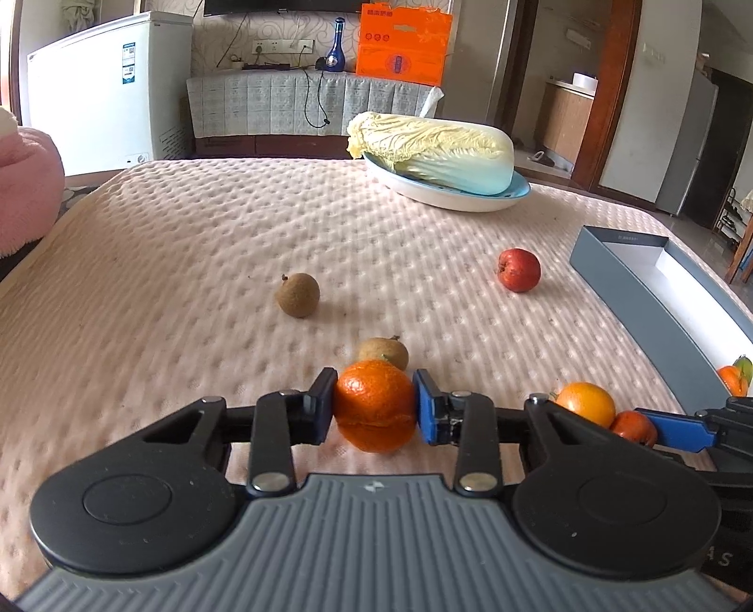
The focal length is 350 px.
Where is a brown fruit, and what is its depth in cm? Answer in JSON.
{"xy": [296, 296], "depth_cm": 20.1}
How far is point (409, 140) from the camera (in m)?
0.359
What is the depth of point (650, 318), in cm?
20.9
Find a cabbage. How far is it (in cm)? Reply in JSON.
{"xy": [471, 158], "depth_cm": 35.4}
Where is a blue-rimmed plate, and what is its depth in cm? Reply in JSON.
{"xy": [440, 196], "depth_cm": 33.2}
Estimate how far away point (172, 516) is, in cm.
4.5
